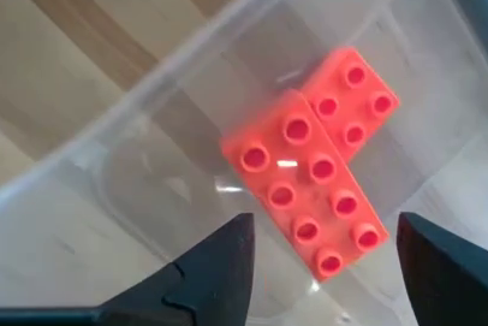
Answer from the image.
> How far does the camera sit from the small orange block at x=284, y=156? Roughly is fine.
around 13 cm
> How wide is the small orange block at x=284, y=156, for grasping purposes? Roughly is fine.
around 3 cm
